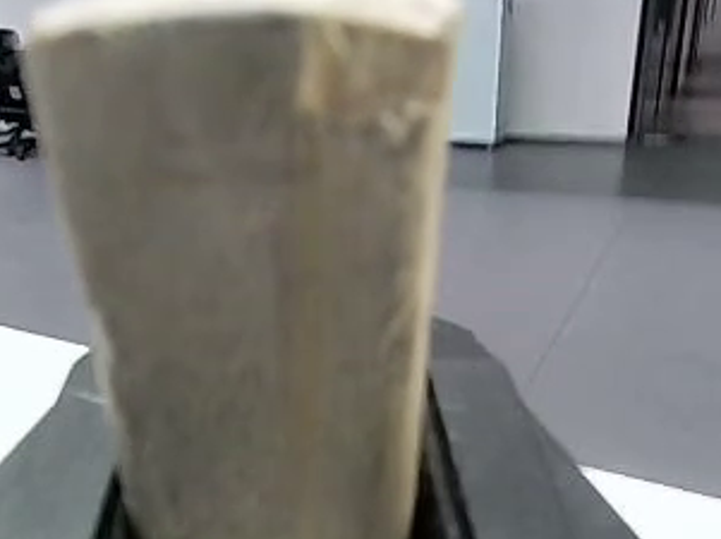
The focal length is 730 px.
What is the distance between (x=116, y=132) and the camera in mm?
48

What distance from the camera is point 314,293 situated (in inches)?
2.07

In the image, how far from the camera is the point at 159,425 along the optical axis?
5.6 centimetres

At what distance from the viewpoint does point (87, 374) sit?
0.227 feet

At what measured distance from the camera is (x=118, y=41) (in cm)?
4.5

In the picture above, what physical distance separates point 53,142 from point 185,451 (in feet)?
0.084

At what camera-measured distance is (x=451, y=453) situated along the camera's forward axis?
0.064 meters

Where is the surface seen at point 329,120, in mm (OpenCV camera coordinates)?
(-2, -10, 48)

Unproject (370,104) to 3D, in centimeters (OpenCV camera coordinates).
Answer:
(0.1, -1.1, 4.9)

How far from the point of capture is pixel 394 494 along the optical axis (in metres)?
0.060

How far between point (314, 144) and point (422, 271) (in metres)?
0.014

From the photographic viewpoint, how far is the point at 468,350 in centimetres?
7.6

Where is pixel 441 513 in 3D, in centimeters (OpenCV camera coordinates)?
(0.7, 2.0, 6.0)

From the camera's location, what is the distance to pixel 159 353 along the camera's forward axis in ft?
0.177
